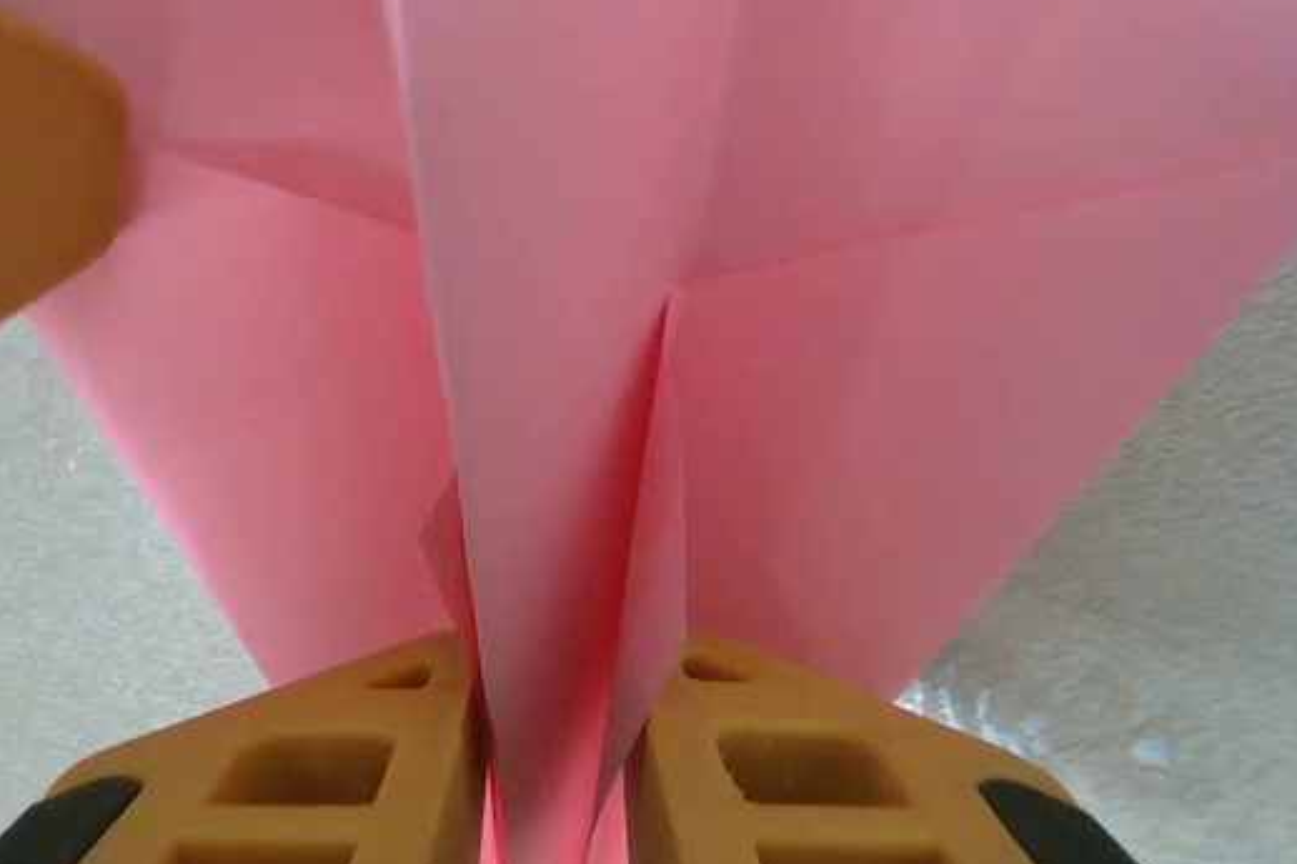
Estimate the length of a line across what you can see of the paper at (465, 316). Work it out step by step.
True span ≈ 12.3 cm
Edge pixels: (38, 316), (1228, 316)
Span in pixels = 1228 - 38 = 1190 px
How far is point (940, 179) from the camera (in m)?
0.089
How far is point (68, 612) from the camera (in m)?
0.125
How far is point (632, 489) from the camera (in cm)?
9.5
